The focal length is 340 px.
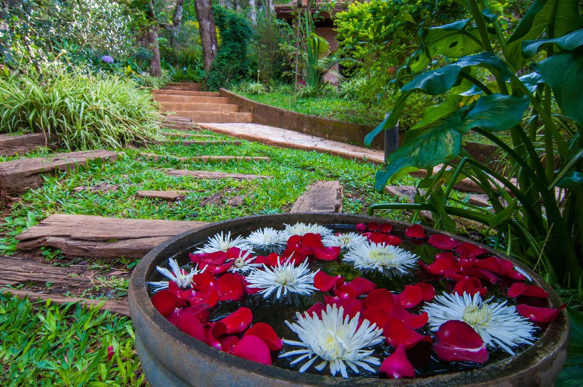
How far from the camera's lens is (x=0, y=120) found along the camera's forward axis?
10.9 feet

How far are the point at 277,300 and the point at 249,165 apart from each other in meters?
2.73

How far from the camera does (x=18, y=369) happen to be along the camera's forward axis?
1178mm

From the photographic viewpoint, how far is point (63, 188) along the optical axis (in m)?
2.61

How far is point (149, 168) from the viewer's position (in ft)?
10.4

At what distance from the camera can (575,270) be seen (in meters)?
1.26

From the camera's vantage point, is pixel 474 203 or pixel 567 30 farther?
pixel 474 203

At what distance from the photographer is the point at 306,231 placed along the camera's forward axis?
3.37 ft

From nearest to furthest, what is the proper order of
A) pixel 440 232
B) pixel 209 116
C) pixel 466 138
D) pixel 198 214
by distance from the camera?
pixel 440 232
pixel 198 214
pixel 466 138
pixel 209 116

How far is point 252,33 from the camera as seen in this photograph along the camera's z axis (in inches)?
418

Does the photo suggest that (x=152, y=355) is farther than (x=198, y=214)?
No

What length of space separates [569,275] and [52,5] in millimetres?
6927

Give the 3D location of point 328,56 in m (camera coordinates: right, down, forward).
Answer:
(0.98, -3.68, 9.20)

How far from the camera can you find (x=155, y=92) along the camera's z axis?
8445mm

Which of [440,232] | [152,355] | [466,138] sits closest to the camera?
[152,355]

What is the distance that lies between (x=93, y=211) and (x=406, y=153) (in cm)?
216

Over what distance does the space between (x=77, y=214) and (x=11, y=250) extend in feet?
1.29

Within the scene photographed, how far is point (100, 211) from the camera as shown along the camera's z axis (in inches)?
89.7

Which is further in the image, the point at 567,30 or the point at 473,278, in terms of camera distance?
the point at 567,30

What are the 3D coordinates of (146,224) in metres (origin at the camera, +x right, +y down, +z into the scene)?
(-0.83, 0.18, 1.97)

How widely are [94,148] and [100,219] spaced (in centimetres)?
182

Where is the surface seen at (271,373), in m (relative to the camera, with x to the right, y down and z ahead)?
(-0.03, 0.22, 0.43)

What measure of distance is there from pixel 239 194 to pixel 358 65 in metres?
5.14
